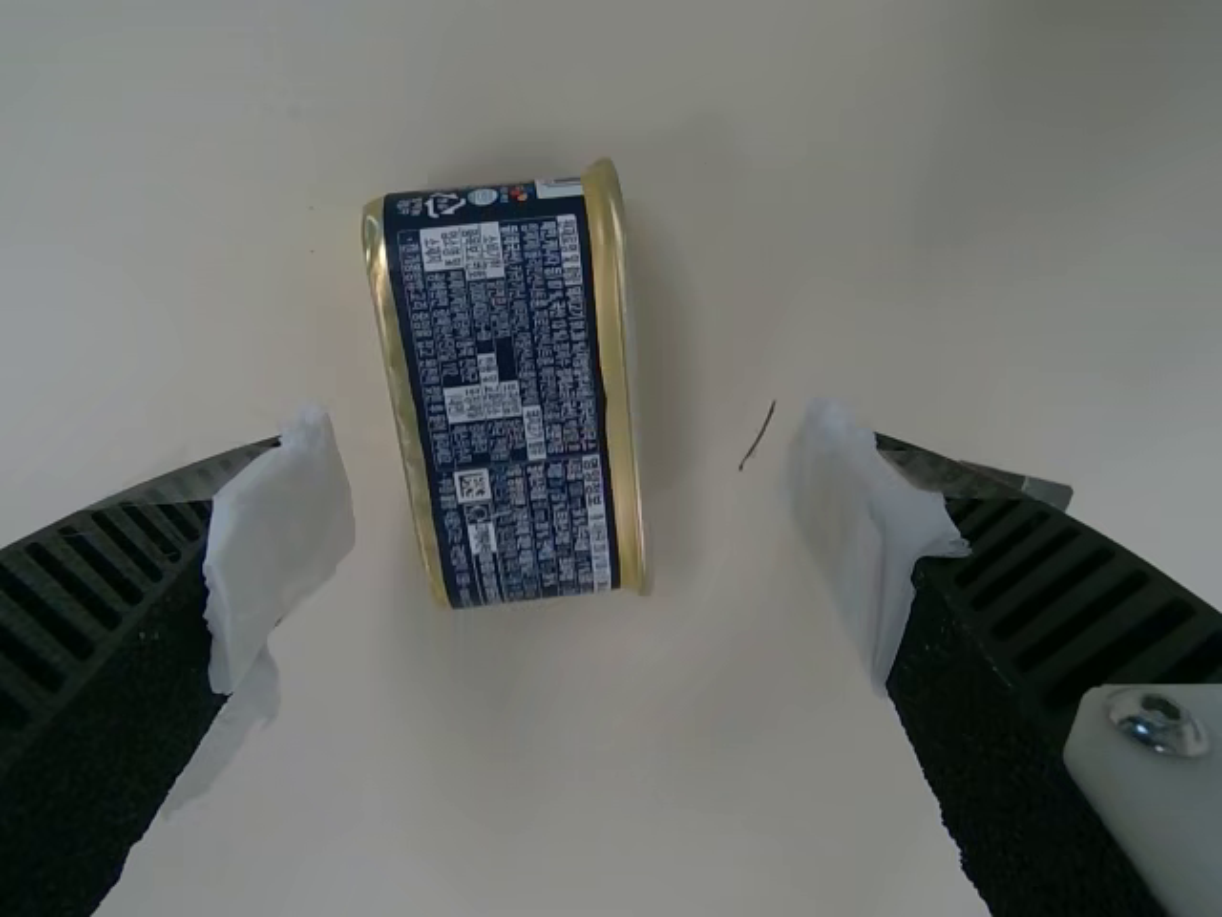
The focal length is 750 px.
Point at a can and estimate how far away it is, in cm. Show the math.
Position in the image: (499, 281)
Endpoints: (490, 186), (526, 599)
Span in pixels = √((526 − 490)² + (599 − 186)²) = 415 px
Physical span ≈ 8.6 cm
Distance = focal length × physical span / span in pixels = 750 × 8.6 / 415 = 15.5 cm
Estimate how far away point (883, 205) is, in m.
0.205
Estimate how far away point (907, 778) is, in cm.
27.8
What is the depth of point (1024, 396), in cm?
23.3
